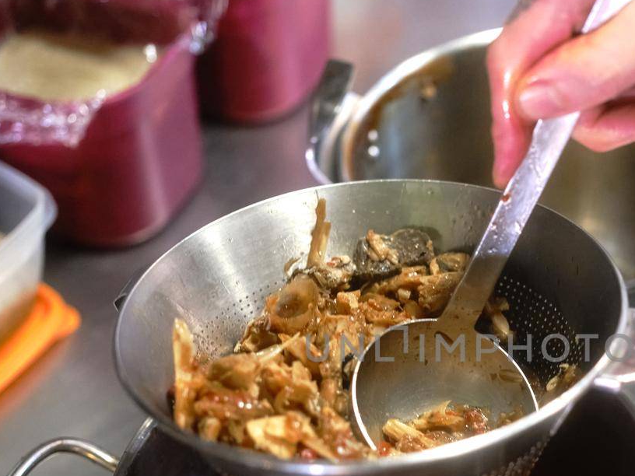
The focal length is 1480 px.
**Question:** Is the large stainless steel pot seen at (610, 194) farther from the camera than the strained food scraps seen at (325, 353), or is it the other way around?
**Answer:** the large stainless steel pot

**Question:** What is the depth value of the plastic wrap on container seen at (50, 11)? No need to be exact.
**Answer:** 0.98 meters

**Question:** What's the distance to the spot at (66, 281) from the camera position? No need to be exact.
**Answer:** 0.95 meters

